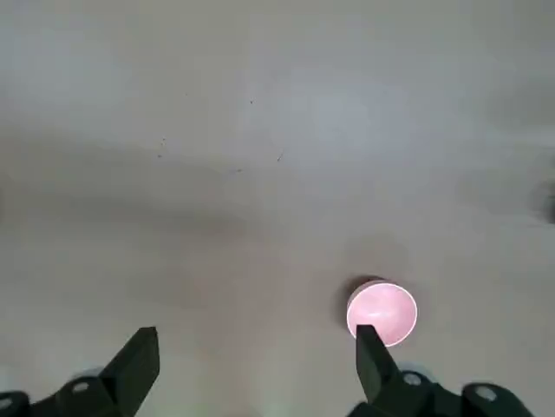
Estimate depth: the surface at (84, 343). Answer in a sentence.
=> The camera is 24 inches from the surface at (84, 343).
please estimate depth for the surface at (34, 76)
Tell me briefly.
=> Maybe 21 inches.
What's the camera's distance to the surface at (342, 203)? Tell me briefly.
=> About 23 inches from the camera.
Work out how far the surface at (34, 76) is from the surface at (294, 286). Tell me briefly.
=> Around 21 inches, point to point.
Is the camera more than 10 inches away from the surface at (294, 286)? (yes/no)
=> Yes
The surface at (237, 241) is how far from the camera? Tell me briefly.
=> Estimated at 23 inches.
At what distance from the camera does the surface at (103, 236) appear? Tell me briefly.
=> Close to 23 inches.
